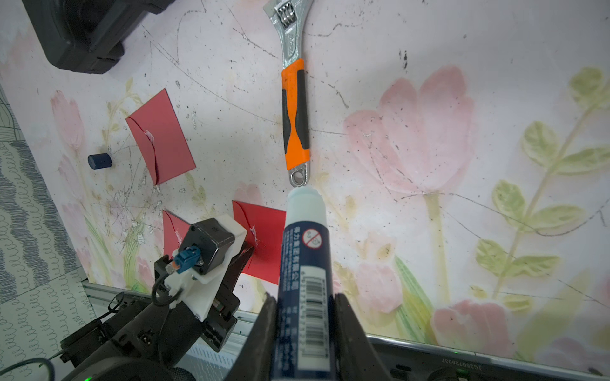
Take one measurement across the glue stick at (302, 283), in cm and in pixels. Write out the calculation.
Physical size ≈ 2.2 cm
Edge pixels: (279, 283), (332, 283)
Size in pixels = 332 - 279 = 53 px
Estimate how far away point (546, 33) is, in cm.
14.3
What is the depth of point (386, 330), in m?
0.253
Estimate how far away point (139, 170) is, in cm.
37.3
